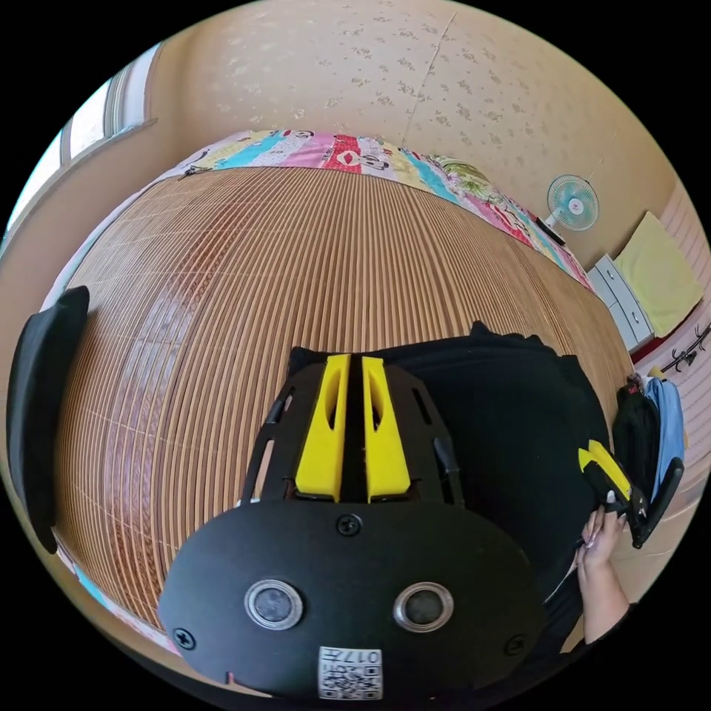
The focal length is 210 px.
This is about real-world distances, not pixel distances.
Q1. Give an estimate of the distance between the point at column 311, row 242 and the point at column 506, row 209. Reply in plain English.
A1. About 41.3 inches, straight-line.

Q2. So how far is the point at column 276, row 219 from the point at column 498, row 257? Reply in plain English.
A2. My estimate is 17.9 inches.

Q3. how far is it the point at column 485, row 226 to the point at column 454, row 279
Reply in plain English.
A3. About 15.3 inches apart.

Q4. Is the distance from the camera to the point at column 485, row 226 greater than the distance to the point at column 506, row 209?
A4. no

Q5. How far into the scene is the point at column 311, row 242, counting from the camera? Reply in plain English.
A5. Maybe 9.8 inches.

